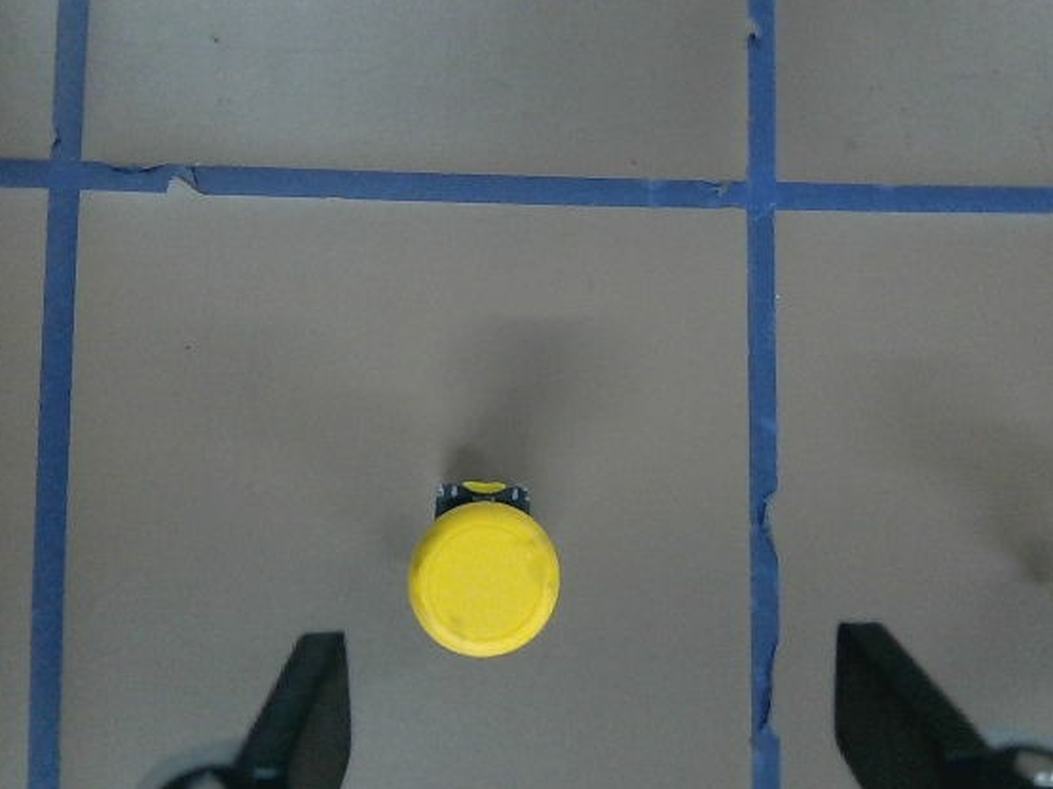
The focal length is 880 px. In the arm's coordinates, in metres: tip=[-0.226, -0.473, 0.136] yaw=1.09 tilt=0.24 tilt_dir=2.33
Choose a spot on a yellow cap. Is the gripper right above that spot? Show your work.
Yellow cap: at (486, 568)
Where the gripper would land: (547, 592)
Gap right in the picture: about -0.015 m
Gap up in the picture: about 0.007 m
Picture right, in the arm's axes = (cos(yaw), sin(yaw)) = (cos(1.09), sin(1.09)) = (0.462, 0.887)
Picture up, in the arm's axes = (-sin(yaw), cos(yaw)) = (-0.887, 0.462)
Move = gap right * picture right + gap up * picture up = -0.015 * (0.462, 0.887) + 0.007 * (-0.887, 0.462) = (-0.013, -0.010) m
Goal = tip + move = (-0.226, -0.473) + (-0.013, -0.010) = (-0.239, -0.483) m
Distance to move = sqrt((-0.013)^2 + (-0.010)^2) = 0.016 m
Lined up (within 0.02 m)? 0.016 < 0.02, so yes
